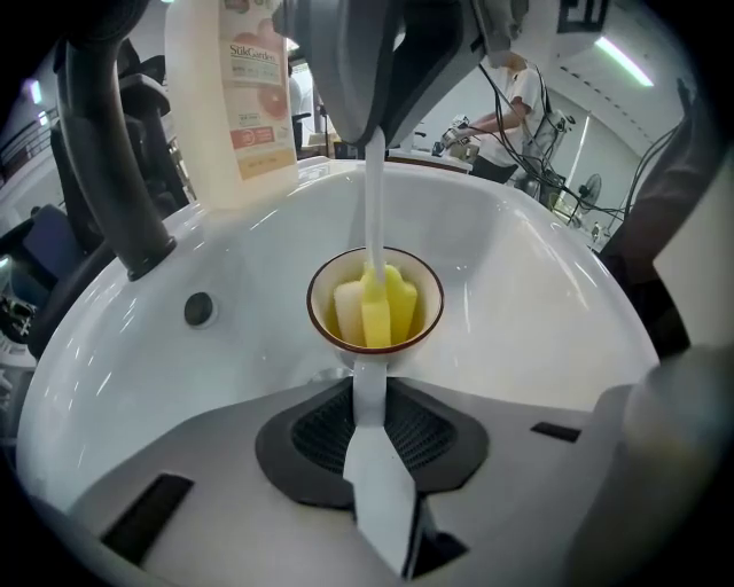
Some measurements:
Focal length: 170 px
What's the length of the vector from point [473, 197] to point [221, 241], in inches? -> 11.9 in
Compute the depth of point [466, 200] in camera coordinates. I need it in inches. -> 8.4 in
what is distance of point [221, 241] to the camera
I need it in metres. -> 0.110 m
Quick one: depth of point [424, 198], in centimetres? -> 22.8 cm
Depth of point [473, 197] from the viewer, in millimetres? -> 208 mm
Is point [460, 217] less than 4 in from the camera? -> no
